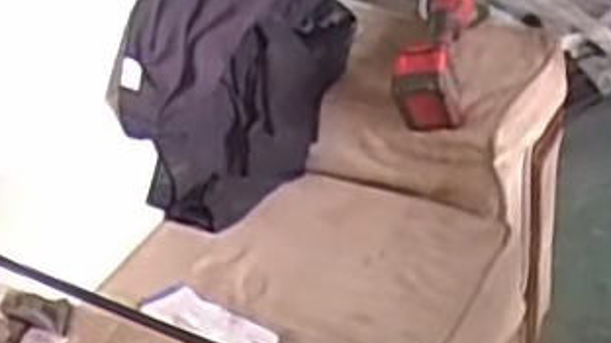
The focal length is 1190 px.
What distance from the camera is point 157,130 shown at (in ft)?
5.731

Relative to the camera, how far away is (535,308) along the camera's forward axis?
202.4cm

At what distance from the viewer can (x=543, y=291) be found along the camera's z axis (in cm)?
204.8

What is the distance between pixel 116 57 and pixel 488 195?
1.911 ft

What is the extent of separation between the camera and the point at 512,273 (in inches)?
64.84

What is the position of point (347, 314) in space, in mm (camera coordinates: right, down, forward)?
(56, 192, 1595)

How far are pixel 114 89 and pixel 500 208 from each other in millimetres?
591

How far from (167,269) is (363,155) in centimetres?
34.5

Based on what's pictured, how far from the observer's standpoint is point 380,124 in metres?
1.744

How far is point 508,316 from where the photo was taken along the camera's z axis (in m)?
1.671

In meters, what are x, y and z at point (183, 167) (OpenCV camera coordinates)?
(-0.177, -0.005, 1.760)

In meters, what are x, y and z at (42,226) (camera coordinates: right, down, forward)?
(-0.383, 0.081, 1.776)

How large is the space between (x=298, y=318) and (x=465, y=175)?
341mm

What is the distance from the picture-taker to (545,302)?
205.4 cm

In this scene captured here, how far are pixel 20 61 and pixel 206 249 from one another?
0.372 meters

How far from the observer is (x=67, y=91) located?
1747 millimetres

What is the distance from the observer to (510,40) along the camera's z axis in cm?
180.4

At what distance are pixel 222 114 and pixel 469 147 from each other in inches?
14.55
